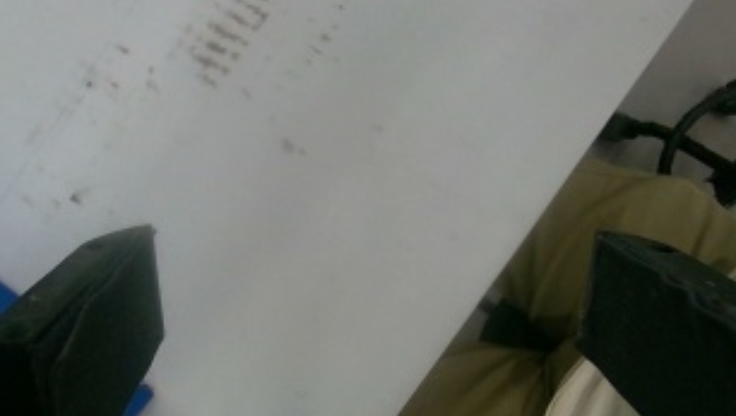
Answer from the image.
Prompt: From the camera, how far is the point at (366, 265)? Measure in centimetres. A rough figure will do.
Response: I'd say 35cm.

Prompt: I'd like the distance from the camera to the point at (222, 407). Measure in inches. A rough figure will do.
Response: Estimated at 13in.

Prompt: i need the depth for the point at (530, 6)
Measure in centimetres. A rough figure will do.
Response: That's 36cm.

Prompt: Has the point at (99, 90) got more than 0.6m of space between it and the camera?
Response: nope

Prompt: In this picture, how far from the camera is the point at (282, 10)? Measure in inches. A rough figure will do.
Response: It's 13in away.

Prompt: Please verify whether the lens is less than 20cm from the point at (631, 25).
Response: nope

